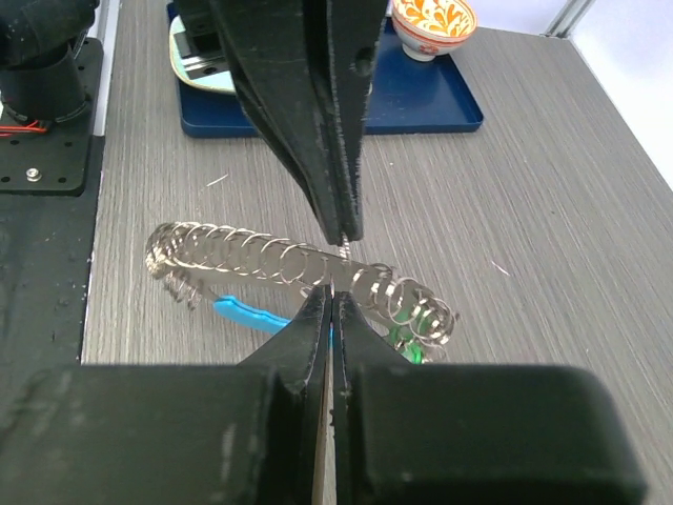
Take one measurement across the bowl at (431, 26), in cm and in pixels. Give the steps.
Actual size ≈ 10.1 cm
Edges: (395, 31), (474, 31)
Size in pixels = 474 − 395 = 79 px
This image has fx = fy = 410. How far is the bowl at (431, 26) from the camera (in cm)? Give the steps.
Depth = focal length × actual size ÷ size in pixels = 410 × 10.1 ÷ 79 = 52.4 cm
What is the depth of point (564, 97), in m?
0.611
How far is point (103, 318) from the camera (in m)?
0.305
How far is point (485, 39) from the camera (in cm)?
63.6
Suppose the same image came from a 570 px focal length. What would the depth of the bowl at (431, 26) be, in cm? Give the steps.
Depth = focal length × actual size ÷ size in pixels = 570 × 10.1 ÷ 79 = 72.9 cm
